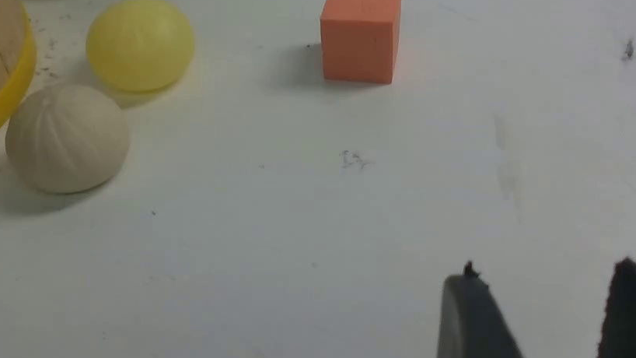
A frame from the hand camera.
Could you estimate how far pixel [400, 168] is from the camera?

309 mm

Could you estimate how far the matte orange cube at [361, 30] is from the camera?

329 mm

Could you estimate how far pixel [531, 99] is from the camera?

336 mm

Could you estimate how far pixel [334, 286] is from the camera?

267 mm

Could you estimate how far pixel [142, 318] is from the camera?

260 mm

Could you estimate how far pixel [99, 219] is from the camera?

295 mm

